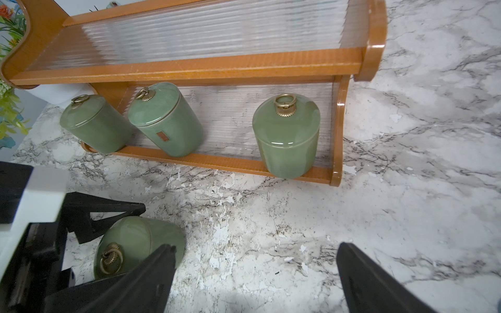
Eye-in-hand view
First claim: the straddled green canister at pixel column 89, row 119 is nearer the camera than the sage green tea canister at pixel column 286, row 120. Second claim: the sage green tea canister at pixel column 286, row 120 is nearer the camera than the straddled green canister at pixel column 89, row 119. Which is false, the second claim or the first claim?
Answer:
The first claim
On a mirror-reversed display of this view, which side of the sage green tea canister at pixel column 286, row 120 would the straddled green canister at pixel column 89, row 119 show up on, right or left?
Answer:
Right
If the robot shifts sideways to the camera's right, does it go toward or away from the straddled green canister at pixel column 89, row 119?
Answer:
Away from
